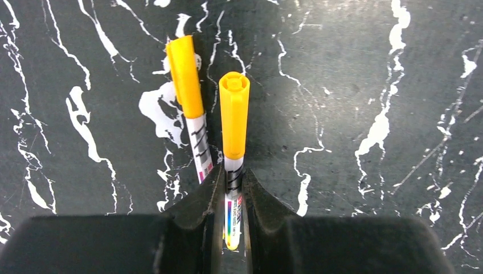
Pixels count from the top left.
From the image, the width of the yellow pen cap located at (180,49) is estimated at 1.3 centimetres.
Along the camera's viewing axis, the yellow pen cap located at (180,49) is 11.7 centimetres out.
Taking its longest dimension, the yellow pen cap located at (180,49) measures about 4.0 centimetres.
